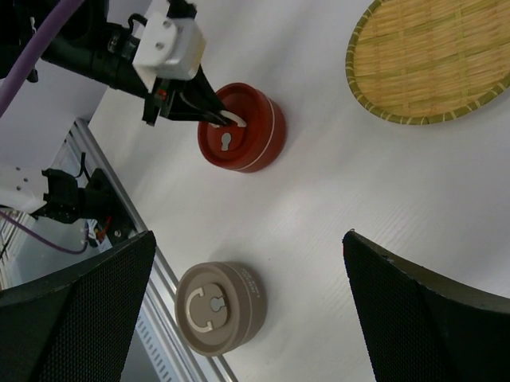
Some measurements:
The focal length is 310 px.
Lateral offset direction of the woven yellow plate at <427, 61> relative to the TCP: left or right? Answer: right
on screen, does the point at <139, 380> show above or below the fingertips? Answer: below
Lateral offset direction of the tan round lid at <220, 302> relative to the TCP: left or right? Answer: left
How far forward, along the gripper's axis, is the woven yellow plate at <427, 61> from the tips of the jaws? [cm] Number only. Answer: 24.2
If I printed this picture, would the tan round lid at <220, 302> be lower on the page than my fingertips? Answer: yes
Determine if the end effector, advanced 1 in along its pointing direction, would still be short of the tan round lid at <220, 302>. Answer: yes
